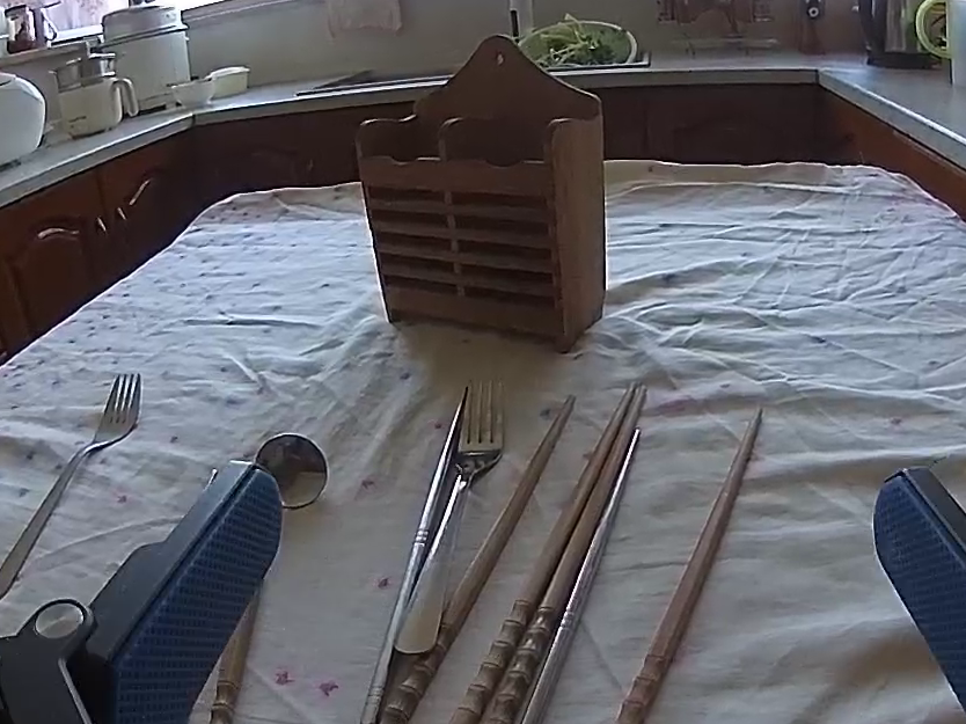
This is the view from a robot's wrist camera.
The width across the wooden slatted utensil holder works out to 15.9 cm.
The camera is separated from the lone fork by 30.2 cm.
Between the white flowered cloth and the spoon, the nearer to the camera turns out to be the spoon.
